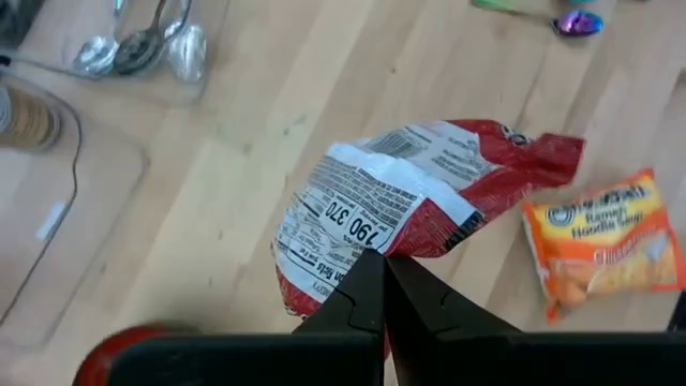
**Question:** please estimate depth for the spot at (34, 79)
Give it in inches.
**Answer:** 13.3 in

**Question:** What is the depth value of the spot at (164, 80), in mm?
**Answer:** 346 mm

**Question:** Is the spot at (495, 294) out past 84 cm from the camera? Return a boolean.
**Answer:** false

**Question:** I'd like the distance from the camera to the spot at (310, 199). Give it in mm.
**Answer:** 123 mm

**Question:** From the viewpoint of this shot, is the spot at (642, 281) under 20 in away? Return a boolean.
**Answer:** true

